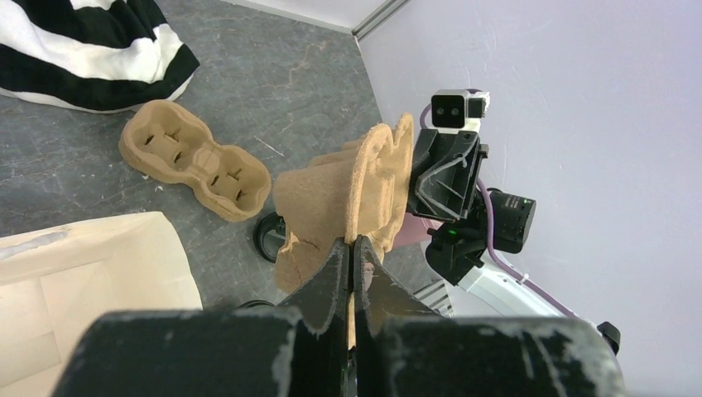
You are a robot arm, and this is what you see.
How far would I have to move to get from pixel (532, 202) to pixel (261, 298) in a straight line in centimetres? Use a full sentence.
distance from pixel (532, 202) to pixel (261, 298) is roughly 44.5 centimetres

Give me the depth of pixel (242, 227). Use centimetres. Use a full sentence.
Pixel (242, 227) lies at roughly 61.7 centimetres from the camera.

Pixel (532, 202) is how far from the camera in centimetres? Use a full sentence.
The camera's distance to pixel (532, 202) comes out to 42.4 centimetres.

